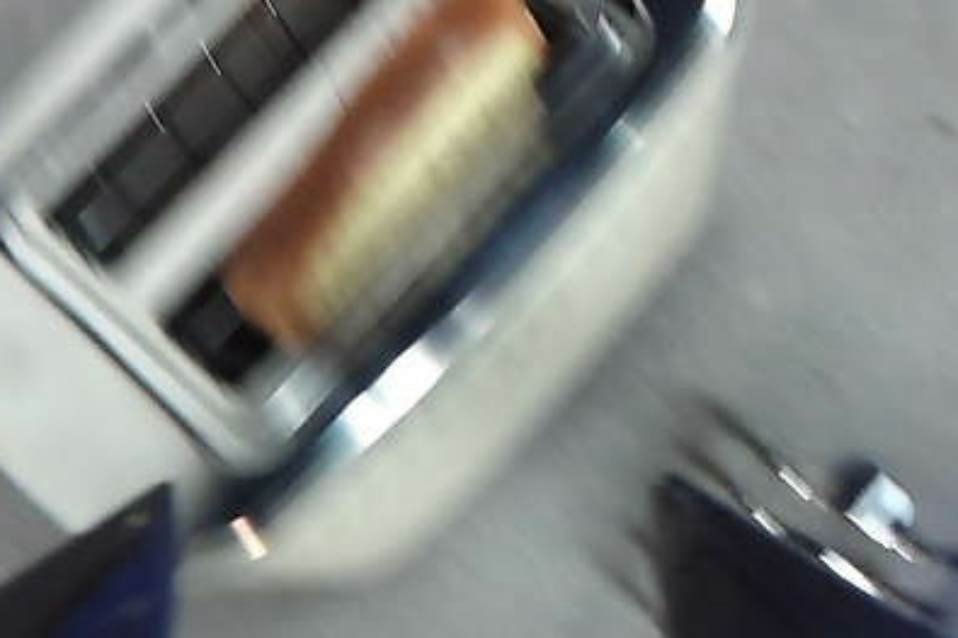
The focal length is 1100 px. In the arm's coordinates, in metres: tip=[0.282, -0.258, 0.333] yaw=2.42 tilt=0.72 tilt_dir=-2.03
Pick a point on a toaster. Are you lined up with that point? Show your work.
Toaster: at (66, 316)
Spot straight below the gripper: (603, 620)
Offset right in the picture ≈ -0.129 m
Offset up in the picture ≈ 0.076 m
Picture right, in the arm's axes = (cos(yaw), sin(yaw)) = (cos(2.42), sin(2.42)) = (-0.751, 0.661)
Picture up, in the arm's axes = (-sin(yaw), cos(yaw)) = (-0.661, -0.751)
Move = offset right * picture right + offset up * picture up = -0.129 * (-0.751, 0.661) + 0.076 * (-0.661, -0.751) = (0.047, -0.142) m
Goal = tip + move = (0.282, -0.258) + (0.047, -0.142) = (0.329, -0.400) m
Distance to move = sqrt(0.047^2 + (-0.142)^2) = 0.150 m
Lined up (within 0.02 m)? 0.150 >= 0.02, so no
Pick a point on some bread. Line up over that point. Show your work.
Bread: at (401, 183)
Spot straight below the gripper: (603, 620)
Offset right in the picture ≈ -0.032 m
Offset up in the picture ≈ 0.103 m
Picture right, in the arm's axes = (cos(yaw), sin(yaw)) = (cos(2.42), sin(2.42)) = (-0.751, 0.661)
Picture up, in the arm's axes = (-sin(yaw), cos(yaw)) = (-0.661, -0.751)
Move = offset right * picture right + offset up * picture up = -0.032 * (-0.751, 0.661) + 0.103 * (-0.661, -0.751) = (-0.044, -0.099) m
Goal = tip + move = (0.282, -0.258) + (-0.044, -0.099) = (0.238, -0.357) m
Distance to move = sqrt((-0.044)^2 + (-0.099)^2) = 0.108 m
Lined up already (within 0.02 m)? 0.108 >= 0.02, so no
